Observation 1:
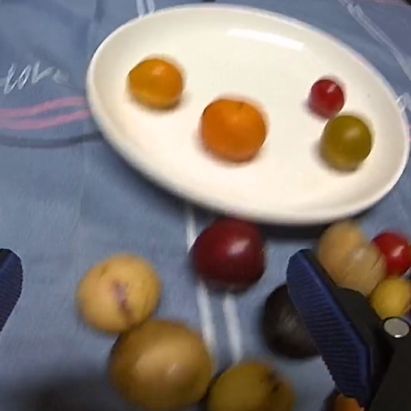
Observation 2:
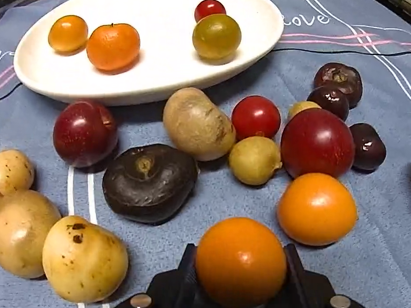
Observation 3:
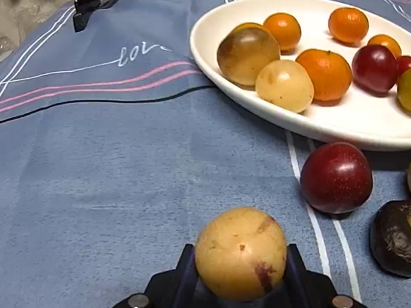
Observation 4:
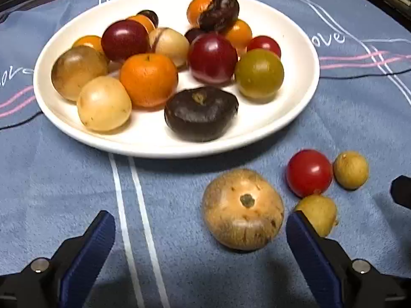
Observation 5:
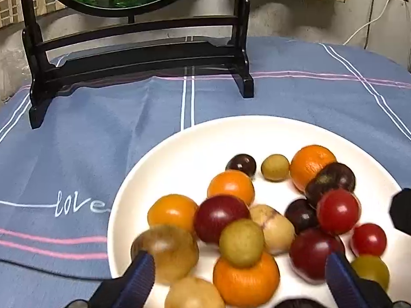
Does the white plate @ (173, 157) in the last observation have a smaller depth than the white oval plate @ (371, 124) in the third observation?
No.
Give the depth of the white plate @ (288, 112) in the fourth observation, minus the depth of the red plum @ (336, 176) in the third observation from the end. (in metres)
0.035 m.
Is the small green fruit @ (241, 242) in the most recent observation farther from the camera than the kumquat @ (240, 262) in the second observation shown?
Yes.
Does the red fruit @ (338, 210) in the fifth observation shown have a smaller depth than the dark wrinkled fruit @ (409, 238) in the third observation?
No.
